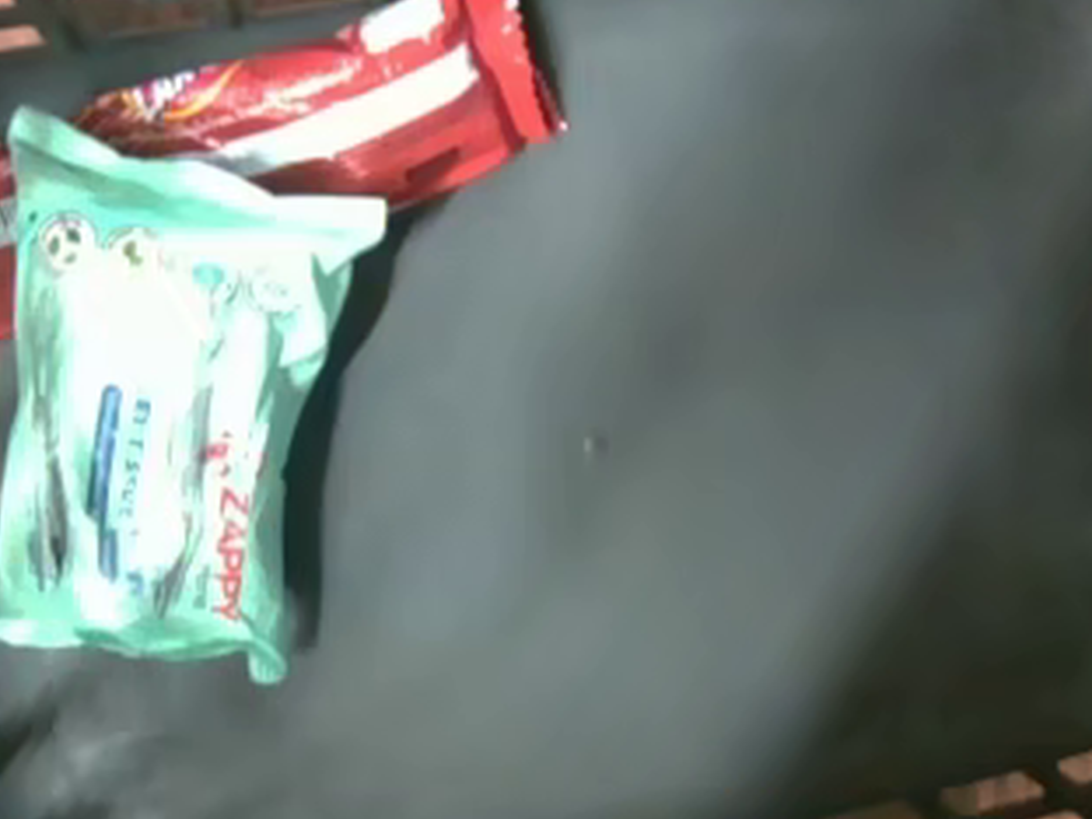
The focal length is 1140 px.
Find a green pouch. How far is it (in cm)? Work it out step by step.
Position in the image: (187, 271)
Endpoints: (94, 643), (200, 164)
Size in the image = sqrt((200 - 94)^2 + (643 - 164)^2) = 491 px
Actual size: about 11.2 cm
Depth = focal length * actual size / size in the image = 1140 * 11.2 / 491 = 26.0 cm
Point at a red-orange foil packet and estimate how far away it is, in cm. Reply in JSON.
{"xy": [386, 113], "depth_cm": 26.5}
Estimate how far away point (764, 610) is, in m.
0.320
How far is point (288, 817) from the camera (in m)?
0.310
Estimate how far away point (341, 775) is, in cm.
31.0
